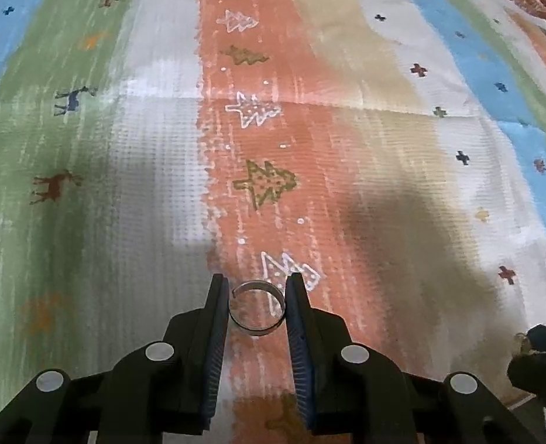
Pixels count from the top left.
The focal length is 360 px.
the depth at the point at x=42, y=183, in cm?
20.5
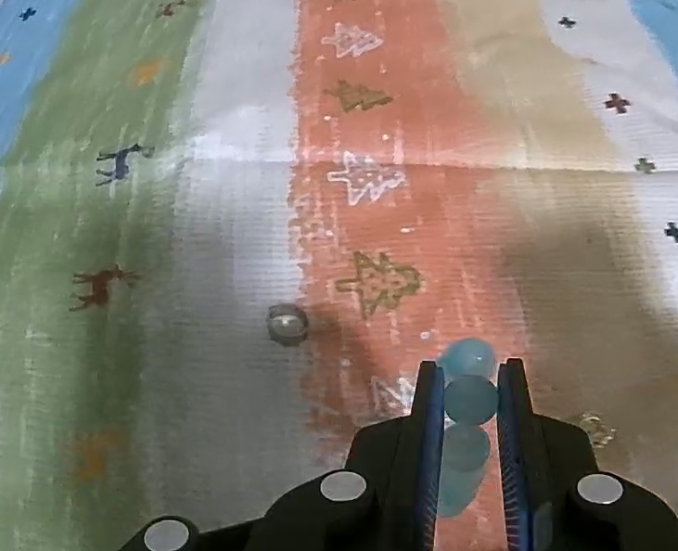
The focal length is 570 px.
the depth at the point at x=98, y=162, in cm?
31.4
